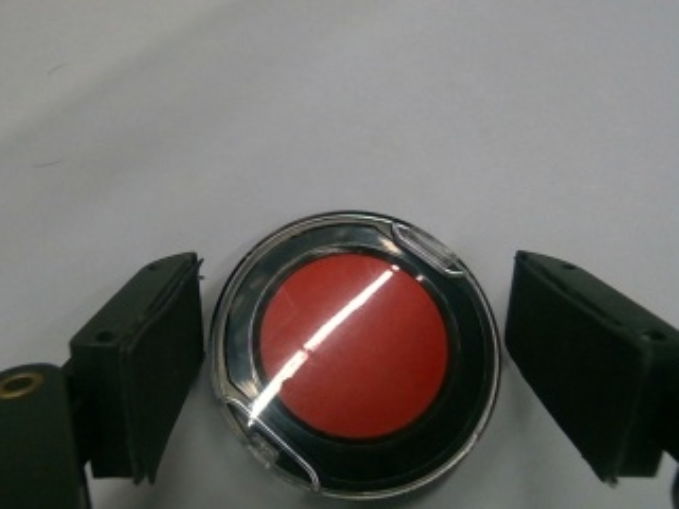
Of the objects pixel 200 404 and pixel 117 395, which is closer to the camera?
pixel 117 395

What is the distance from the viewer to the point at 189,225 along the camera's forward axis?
4.61 inches

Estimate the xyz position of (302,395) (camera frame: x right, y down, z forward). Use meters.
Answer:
(-0.008, 0.029, 0.094)

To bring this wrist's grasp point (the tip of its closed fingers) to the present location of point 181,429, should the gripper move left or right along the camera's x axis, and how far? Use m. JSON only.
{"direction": "left", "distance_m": 0.036}

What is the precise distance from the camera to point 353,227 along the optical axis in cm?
11.2

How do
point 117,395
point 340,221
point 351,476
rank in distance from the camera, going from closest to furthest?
point 117,395 < point 351,476 < point 340,221

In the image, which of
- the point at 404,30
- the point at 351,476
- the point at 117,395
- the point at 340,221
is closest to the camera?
the point at 117,395

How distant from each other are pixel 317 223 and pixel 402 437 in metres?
0.051

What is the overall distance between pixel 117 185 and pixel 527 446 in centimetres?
11.9

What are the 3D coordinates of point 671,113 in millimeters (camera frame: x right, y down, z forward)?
(104, -44, 151)

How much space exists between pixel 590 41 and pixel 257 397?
160mm

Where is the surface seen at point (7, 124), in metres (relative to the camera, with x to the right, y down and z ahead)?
(-0.095, -0.037, 0.124)

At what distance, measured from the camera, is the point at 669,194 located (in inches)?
5.38

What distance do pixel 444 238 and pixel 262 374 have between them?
0.059m

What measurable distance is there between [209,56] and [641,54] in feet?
0.473

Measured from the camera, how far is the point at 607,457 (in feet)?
0.234

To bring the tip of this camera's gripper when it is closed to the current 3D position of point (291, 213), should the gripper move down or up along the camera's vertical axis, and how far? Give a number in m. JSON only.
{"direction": "up", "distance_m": 0.018}

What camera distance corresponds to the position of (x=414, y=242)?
111 millimetres

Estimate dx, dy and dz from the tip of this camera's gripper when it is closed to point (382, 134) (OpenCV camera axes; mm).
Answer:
(11, -43, 22)

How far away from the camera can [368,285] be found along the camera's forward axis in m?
0.107

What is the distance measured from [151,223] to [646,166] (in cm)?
14.1

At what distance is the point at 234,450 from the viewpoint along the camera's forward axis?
0.315ft

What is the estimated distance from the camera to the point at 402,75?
147 millimetres

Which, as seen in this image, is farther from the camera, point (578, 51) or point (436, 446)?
point (578, 51)

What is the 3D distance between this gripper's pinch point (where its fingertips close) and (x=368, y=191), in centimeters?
2.8

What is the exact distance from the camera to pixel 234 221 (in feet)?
0.390
